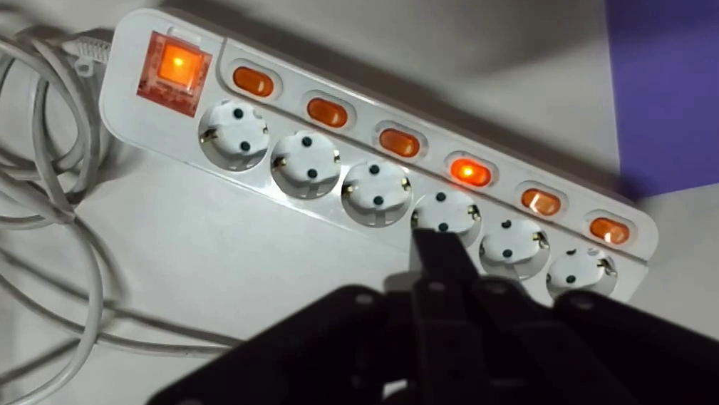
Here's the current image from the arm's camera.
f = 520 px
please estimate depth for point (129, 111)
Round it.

28 cm.

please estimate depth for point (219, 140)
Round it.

30 cm.

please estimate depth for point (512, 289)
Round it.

13 cm.

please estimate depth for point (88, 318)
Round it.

34 cm.

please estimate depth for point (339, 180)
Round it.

29 cm.

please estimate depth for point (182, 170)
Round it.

33 cm.

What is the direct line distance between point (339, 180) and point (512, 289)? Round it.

17 cm.

